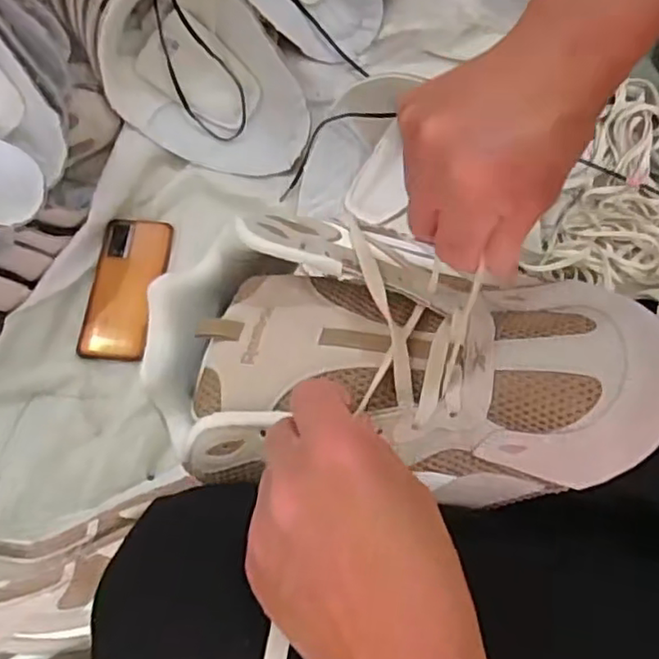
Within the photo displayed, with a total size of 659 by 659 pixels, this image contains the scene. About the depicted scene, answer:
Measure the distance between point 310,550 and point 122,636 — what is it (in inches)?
4.86

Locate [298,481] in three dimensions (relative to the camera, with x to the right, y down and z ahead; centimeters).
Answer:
(-1.0, 4.9, 21.5)

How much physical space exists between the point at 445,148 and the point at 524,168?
30 mm

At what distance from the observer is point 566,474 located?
0.303 m

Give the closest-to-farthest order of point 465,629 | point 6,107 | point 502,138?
point 465,629 < point 502,138 < point 6,107

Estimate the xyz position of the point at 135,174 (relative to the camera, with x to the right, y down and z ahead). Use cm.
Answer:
(-22.6, -18.2, 75.2)

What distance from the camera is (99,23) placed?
2.315ft

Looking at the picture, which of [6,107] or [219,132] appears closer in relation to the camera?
[6,107]

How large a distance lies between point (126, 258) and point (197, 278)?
409 mm

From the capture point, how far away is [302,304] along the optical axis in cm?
33.3

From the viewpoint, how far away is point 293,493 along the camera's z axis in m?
0.213

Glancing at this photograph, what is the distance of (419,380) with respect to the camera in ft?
0.988

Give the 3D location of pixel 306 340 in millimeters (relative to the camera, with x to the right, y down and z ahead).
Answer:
(-11, 5, 315)

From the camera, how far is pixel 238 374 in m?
0.311

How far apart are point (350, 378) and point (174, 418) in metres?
0.106

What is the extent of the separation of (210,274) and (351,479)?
0.193 m

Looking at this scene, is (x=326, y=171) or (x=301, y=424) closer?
(x=301, y=424)

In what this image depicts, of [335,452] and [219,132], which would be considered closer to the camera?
[335,452]

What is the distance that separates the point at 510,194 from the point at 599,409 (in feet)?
0.365

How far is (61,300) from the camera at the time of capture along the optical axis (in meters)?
0.724

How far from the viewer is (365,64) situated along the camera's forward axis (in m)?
0.807

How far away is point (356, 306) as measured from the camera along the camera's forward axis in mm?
329

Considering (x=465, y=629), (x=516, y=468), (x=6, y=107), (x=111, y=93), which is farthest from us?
(x=111, y=93)
